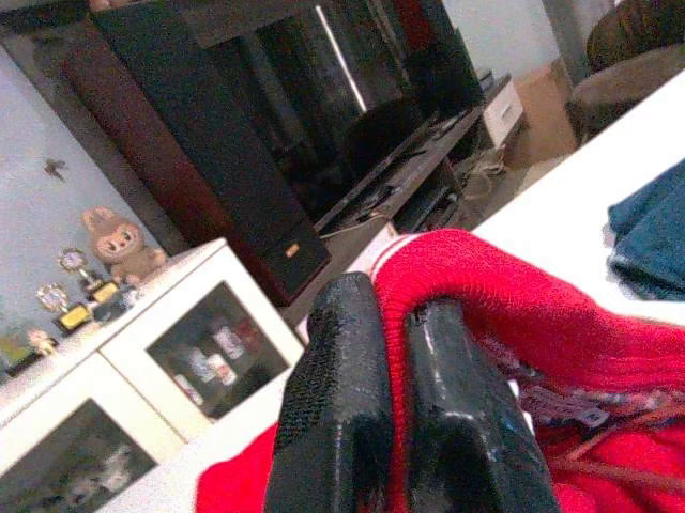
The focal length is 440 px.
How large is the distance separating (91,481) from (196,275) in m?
0.454

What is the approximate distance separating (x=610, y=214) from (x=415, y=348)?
0.567 m

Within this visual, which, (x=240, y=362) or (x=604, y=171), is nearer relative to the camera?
(x=604, y=171)

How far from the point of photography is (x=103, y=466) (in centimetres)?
84.4

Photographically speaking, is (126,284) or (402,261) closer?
(402,261)

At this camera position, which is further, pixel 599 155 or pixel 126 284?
pixel 126 284

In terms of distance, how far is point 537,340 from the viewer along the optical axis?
9.6 cm

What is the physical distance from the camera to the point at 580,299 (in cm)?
9.3

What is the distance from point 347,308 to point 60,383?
0.938 meters

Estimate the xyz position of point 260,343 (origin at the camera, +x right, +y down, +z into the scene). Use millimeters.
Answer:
(-225, 232, 1143)

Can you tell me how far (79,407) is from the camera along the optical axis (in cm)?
82.6

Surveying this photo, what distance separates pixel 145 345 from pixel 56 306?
0.328 m

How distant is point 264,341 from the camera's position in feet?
3.730

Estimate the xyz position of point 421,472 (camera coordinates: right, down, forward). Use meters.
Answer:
(0.011, 0.031, 0.061)

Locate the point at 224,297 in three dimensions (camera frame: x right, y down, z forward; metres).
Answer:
(-0.301, 0.103, 1.071)

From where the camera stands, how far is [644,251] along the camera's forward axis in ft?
1.386

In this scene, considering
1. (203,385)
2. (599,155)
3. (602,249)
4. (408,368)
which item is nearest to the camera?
(408,368)

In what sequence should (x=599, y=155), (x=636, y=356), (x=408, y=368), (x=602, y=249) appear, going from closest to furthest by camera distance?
1. (x=408, y=368)
2. (x=636, y=356)
3. (x=602, y=249)
4. (x=599, y=155)

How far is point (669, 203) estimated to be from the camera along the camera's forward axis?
16.39 inches

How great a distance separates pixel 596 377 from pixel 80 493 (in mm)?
1006

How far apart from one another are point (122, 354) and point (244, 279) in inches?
12.73

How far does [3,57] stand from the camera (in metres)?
1.144

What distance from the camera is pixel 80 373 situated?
83.1 cm
